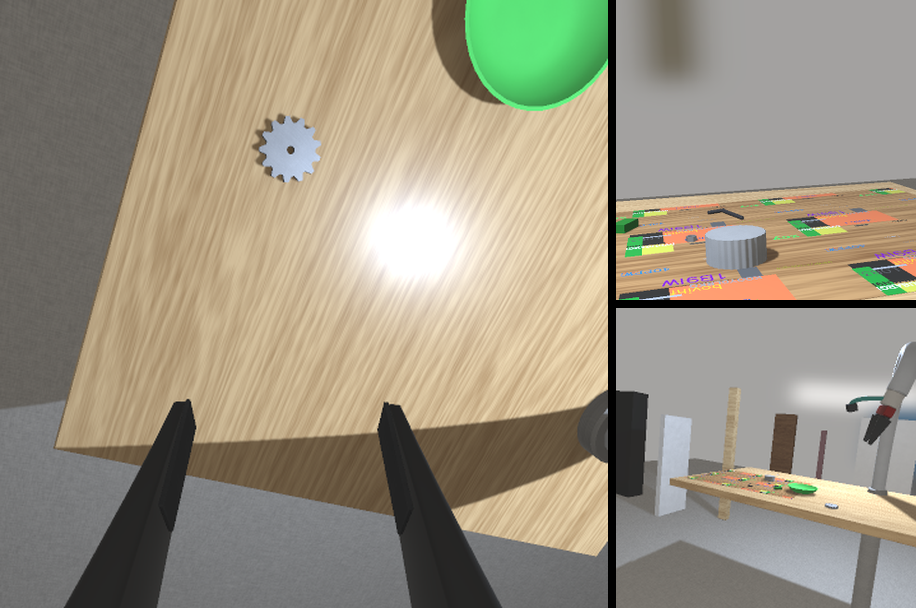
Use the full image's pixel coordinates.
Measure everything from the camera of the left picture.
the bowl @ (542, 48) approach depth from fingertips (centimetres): 30.0
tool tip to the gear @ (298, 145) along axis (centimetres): 24.3
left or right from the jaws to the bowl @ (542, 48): right
